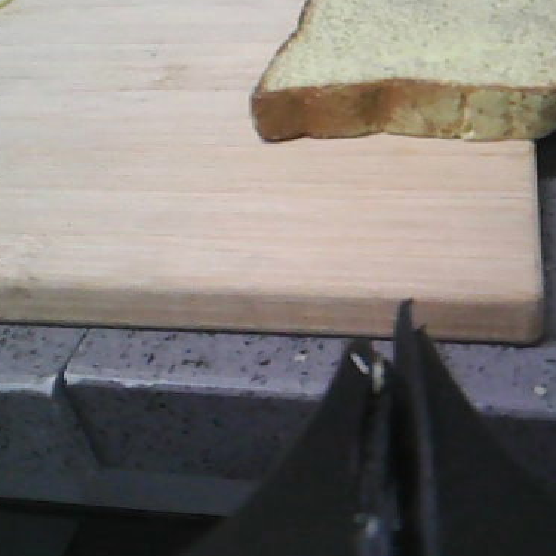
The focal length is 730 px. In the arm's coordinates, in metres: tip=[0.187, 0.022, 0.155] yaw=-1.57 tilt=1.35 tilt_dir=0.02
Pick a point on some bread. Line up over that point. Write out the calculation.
Bread: at (478, 49)
Spot straight below the gripper: (414, 545)
Gap right in the picture ~ 0.031 m
Gap up in the picture ~ 0.160 m
Picture right, in the arm's axes = (cos(yaw), sin(yaw)) = (cos(-1.57), sin(-1.57)) = (0.001, -1.000)
Picture up, in the arm's axes = (-sin(yaw), cos(yaw)) = (1.000, 0.001)
Move = gap right * picture right + gap up * picture up = 0.031 * (0.001, -1.000) + 0.160 * (1.000, 0.001) = (0.160, -0.031) m
Target = tip + move = (0.187, 0.022) + (0.160, -0.031) = (0.347, -0.009) m
Length of the move = sqrt(0.160**2 + (-0.031)**2) = 0.163 m
Already lined up (within 0.02 m)? 0.163 >= 0.02, so no
